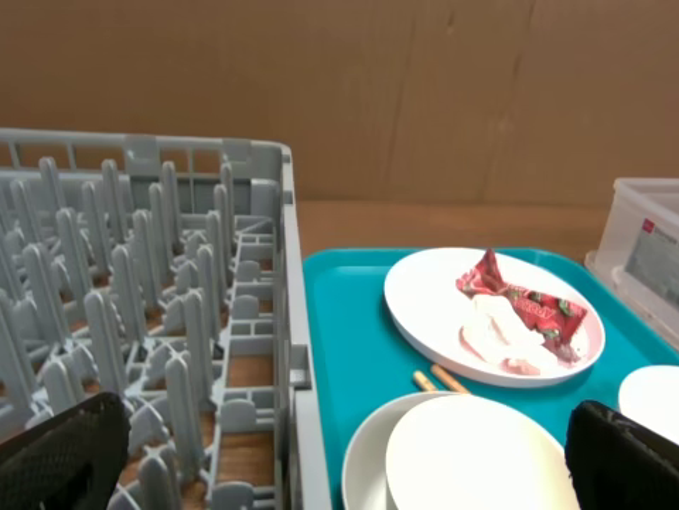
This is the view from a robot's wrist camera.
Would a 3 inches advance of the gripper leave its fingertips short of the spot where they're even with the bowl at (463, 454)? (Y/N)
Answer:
N.
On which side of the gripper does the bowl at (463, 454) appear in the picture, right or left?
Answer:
Right.
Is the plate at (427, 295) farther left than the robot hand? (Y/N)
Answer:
N.
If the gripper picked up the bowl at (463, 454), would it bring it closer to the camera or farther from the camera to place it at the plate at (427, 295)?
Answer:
Farther.
